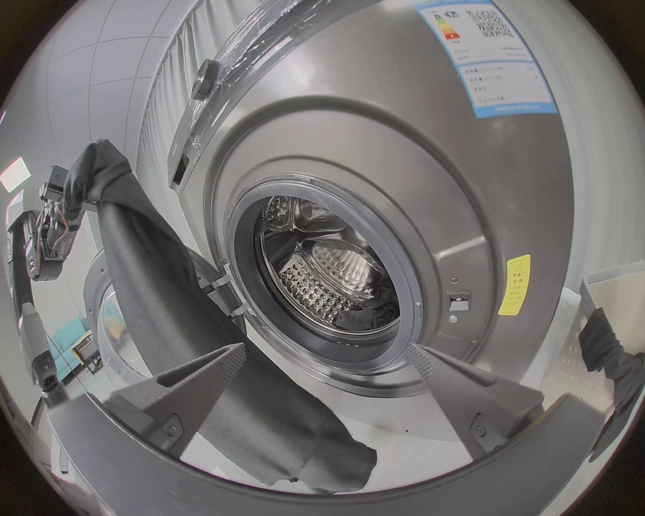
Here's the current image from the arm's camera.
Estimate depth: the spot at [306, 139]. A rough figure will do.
roughly 5 inches
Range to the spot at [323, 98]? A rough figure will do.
roughly 4 inches
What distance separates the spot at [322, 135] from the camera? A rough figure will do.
roughly 5 inches
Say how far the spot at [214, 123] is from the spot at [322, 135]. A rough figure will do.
roughly 6 inches
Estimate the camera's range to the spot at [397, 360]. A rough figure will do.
roughly 8 inches
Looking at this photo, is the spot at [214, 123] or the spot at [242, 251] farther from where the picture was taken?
the spot at [242, 251]
